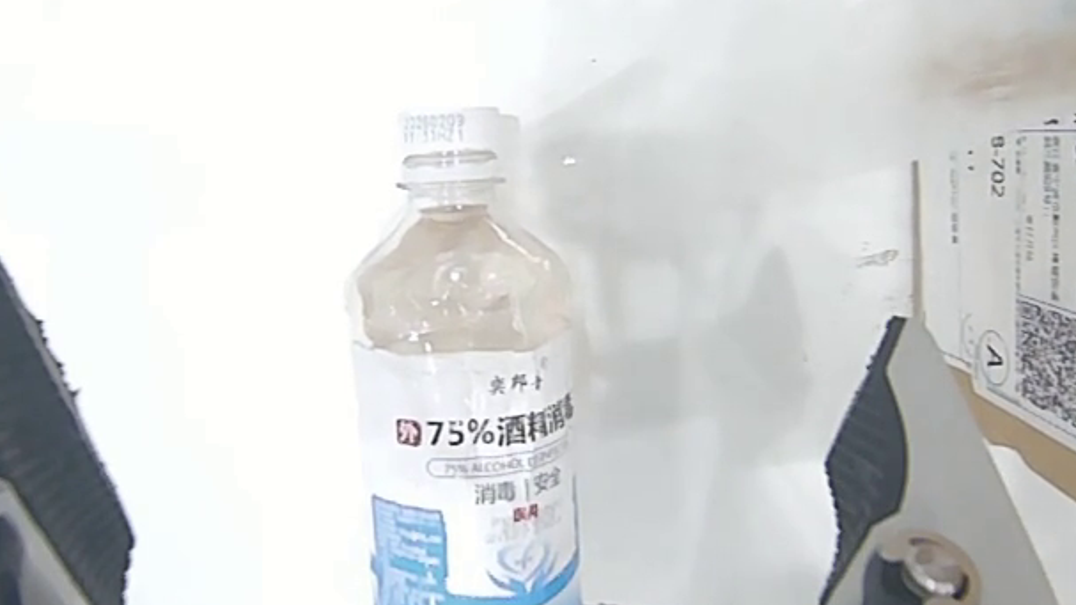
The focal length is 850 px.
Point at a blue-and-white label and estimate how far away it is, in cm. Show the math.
Location: (468, 442)
Edge pixels: (372, 510), (576, 497)
Span in pixels = √((576 - 372)² + (510 - 497)²) = 204 px
Actual span ≈ 5.8 cm
Depth = focal length × actual span / span in pixels = 850 × 5.8 / 204 = 24.2 cm
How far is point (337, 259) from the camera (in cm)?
28.5
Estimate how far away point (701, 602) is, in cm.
30.1
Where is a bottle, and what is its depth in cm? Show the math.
Location: (461, 313)
Edge pixels: (359, 429), (573, 412)
Span in pixels = √((573 - 359)² + (429 - 412)²) = 215 px
Actual span ≈ 6.0 cm
Depth = focal length × actual span / span in pixels = 850 × 6.0 / 215 = 23.7 cm
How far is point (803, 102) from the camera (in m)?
0.266
